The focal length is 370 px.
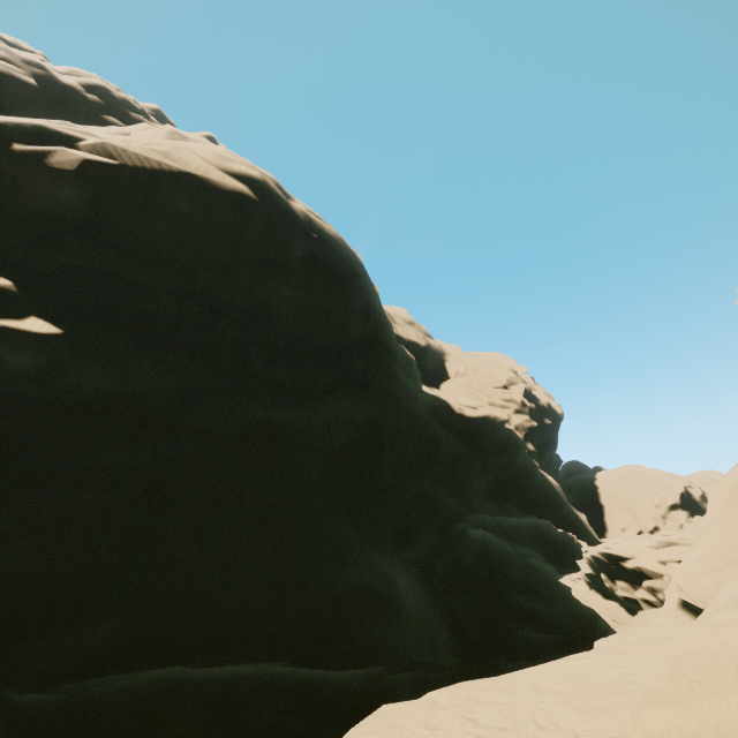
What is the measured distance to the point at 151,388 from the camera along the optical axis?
17375 millimetres

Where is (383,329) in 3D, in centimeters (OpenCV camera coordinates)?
(125, -345, 3200)

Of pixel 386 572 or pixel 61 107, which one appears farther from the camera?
pixel 61 107

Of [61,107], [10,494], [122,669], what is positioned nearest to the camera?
[122,669]

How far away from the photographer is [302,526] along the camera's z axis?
1997cm

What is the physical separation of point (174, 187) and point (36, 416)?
13139mm

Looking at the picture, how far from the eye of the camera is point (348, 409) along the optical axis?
27531 millimetres

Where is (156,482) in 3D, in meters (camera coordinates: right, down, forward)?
(-9.40, 5.02, 16.30)

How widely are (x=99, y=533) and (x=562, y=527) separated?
147 ft

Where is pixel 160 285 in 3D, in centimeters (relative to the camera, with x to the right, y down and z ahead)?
(-1121, -450, 1988)

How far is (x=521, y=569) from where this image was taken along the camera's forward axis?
77.8 feet

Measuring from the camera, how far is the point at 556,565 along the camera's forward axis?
29031 millimetres

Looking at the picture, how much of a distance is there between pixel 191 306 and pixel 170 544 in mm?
11573

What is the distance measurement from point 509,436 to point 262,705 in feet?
112

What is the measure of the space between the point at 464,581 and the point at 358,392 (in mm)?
14619

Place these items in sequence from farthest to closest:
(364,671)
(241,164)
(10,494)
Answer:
(241,164) > (364,671) > (10,494)

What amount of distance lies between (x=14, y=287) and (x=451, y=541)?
96.4 ft

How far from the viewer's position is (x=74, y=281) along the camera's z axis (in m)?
16.6

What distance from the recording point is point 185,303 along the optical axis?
765 inches

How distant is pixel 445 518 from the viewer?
29719 mm

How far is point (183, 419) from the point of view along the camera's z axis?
60.7ft

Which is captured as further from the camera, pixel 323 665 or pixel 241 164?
pixel 241 164
